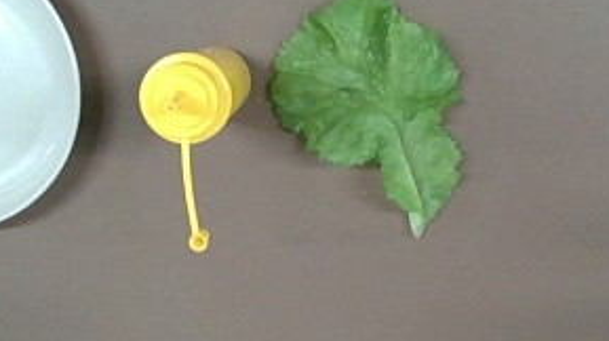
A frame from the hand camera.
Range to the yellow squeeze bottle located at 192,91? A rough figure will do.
41 cm
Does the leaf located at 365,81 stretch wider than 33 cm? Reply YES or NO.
NO
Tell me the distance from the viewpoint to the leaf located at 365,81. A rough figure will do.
55 cm
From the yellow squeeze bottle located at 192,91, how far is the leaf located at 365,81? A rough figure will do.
16 cm
